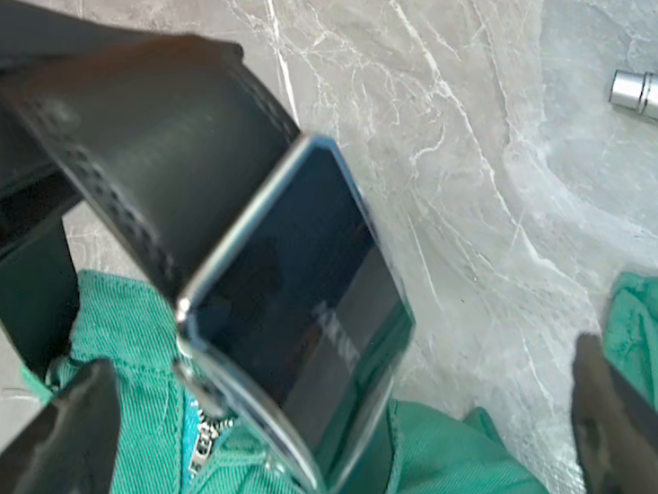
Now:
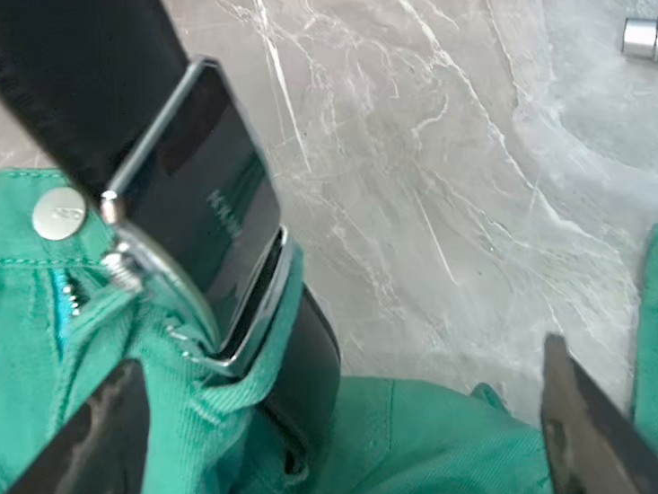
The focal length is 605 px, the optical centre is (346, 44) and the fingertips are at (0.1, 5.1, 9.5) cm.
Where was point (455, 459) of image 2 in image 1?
[443, 483]
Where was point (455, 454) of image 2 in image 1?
[444, 478]
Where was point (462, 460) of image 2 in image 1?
[449, 485]
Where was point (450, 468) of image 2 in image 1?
[438, 492]
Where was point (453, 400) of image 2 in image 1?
[445, 425]
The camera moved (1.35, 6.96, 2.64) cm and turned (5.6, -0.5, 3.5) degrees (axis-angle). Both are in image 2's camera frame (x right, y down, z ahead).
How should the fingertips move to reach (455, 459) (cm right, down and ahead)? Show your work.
Match in image 1: (443, 483)
Lens distortion: small, but non-square pixels can throw off triangulation
Depth: about 28.4 cm
Right of the camera: about 5.2 cm
Down from the camera: about 18.2 cm
Offset = (right, down, depth) - fingertips = (5.2, 18.2, 28.4) - (0.1, 5.1, 9.5) = (5.1, 13.1, 18.9) cm
Is that point where the fingertips would close? no
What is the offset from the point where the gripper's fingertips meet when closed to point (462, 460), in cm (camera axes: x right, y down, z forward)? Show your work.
Match in image 1: (449, 485)
Lens distortion: small, but non-square pixels can throw off triangulation
Depth: about 28.2 cm
Right of the camera: about 5.5 cm
Down from the camera: about 18.1 cm
Offset = (right, down, depth) - fingertips = (5.5, 18.1, 28.2) - (0.1, 5.1, 9.5) = (5.4, 13.0, 18.7) cm
Is that point where the fingertips would close? no
